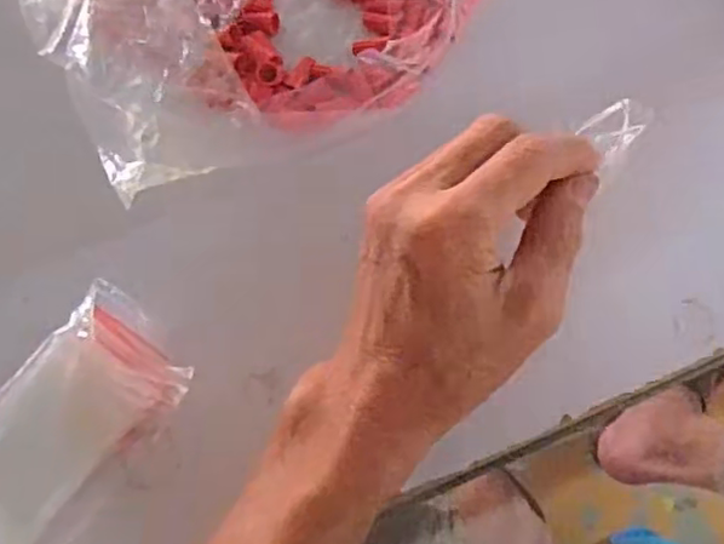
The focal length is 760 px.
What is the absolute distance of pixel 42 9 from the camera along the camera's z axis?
0.38 meters

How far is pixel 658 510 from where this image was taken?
1.03 meters

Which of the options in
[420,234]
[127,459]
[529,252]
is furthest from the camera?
[127,459]

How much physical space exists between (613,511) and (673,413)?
0.31m

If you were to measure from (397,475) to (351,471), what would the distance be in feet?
0.06

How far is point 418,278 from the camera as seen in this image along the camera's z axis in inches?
10.49

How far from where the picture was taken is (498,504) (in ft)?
2.64

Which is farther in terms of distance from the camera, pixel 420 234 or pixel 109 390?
pixel 109 390

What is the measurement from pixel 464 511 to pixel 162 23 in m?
0.56

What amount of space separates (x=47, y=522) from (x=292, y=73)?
229 millimetres

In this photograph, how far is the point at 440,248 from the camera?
0.26 m

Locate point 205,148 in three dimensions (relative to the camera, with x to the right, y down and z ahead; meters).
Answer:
(-0.075, -0.062, 0.373)

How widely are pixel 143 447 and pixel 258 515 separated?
7.9 cm

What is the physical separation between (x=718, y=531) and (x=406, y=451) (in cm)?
89.5

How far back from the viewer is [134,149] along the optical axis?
0.36 m

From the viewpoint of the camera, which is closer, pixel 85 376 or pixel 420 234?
pixel 420 234

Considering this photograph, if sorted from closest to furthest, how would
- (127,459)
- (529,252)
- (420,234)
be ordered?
(420,234)
(529,252)
(127,459)

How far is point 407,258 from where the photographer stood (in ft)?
0.88

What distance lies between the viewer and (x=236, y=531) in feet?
1.01

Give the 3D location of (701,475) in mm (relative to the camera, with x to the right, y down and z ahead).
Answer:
(342, 200, 767)

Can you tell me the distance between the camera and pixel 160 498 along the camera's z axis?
0.36 meters

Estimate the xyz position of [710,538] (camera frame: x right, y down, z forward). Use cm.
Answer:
(45.9, 34.3, 101.7)
